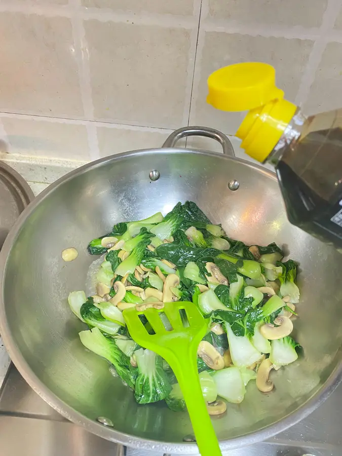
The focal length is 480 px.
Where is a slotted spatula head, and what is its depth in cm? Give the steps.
Location: (164, 336)
Edges: (127, 327), (206, 330)
Size in pixels = √((206 − 127)² + (330 − 327)²) = 79 px
Physical size ≈ 6.9 cm
Depth = focal length × physical size ÷ size in pixels = 480 × 6.9 ÷ 79 = 41.9 cm
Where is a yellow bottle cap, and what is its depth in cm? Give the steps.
Location: (254, 100)
Edges: (230, 66), (275, 144)
Size in pixels = √((275 − 230)² + (144 − 66)²) = 90 px
Physical size ≈ 5.7 cm
Depth = focal length × physical size ÷ size in pixels = 480 × 5.7 ÷ 90 = 30.4 cm
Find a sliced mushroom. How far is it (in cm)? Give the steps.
Location: (264, 376)
Edges: (263, 392), (265, 359)
Size in pixels = √((265 − 263)² + (392 − 359)²) = 33 px
Physical size ≈ 2.9 cm
Depth = focal length × physical size ÷ size in pixels = 480 × 2.9 ÷ 33 = 42.2 cm
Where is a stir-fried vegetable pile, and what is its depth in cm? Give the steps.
Location: (202, 280)
Edges: (97, 274), (297, 345)
Size in pixels = √((297 − 97)² + (345 − 274)²) = 212 px
Physical size ≈ 20.4 cm
Depth = focal length × physical size ÷ size in pixels = 480 × 20.4 ÷ 212 = 46.2 cm
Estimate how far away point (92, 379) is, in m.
0.418
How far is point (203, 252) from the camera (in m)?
0.491
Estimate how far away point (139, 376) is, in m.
0.415
